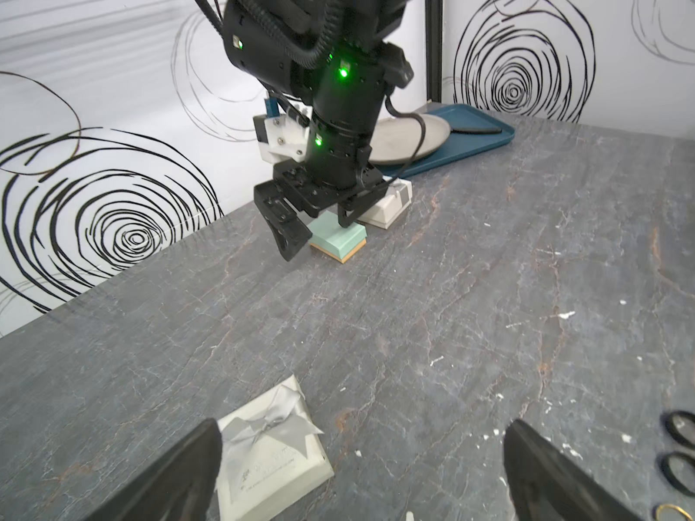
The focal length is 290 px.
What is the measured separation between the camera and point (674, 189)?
0.355 m

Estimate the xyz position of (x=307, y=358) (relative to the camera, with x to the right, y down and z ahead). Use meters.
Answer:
(-0.041, 0.096, 0.307)

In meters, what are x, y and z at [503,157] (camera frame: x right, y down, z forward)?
(0.273, -0.168, 0.497)

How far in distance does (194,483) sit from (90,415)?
13.33 inches

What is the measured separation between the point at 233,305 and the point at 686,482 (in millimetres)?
430

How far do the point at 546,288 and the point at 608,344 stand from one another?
0.231ft

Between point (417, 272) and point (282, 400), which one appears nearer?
point (282, 400)

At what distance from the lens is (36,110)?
1.350 ft

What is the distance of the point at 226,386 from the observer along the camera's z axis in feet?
1.002

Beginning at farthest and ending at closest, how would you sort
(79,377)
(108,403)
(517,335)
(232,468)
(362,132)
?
(79,377)
(108,403)
(517,335)
(362,132)
(232,468)

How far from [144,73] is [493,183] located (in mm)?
554

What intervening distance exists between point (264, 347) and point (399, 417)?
0.534 feet

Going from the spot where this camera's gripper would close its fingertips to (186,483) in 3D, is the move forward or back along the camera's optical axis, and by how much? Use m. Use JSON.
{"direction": "back", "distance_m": 0.017}

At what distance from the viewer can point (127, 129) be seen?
47.2 centimetres

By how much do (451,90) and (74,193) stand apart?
81.7 centimetres

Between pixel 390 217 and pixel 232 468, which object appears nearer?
pixel 232 468

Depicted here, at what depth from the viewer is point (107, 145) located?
467mm

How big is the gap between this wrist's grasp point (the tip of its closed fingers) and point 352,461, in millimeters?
168

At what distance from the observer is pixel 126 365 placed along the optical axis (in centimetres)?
35.6

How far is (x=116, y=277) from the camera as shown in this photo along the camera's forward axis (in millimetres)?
490

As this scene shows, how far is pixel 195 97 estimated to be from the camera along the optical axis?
505 millimetres

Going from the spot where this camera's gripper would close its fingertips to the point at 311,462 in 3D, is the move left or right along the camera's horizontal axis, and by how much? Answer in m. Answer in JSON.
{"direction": "left", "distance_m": 0.030}

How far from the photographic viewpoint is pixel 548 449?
0.243 ft

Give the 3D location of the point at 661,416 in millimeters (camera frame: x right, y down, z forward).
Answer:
(233, 108, 202)

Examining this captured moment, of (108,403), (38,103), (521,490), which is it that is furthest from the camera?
(38,103)

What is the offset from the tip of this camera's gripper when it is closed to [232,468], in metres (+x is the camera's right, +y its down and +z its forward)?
(-0.086, 0.085, 0.114)

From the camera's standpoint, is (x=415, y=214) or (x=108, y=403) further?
(x=415, y=214)
